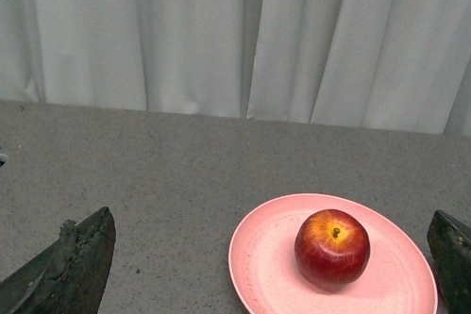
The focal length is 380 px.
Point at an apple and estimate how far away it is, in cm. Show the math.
Position in the image: (331, 240)
Edges: (314, 284), (349, 215)
Size in the image = √((349 − 314)² + (284 − 215)²) = 77 px
Actual size ≈ 8.2 cm
Depth = focal length × actual size / size in the image = 380 × 8.2 / 77 = 40.5 cm
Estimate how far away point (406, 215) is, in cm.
53.6
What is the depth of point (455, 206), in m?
0.56
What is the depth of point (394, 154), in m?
0.67
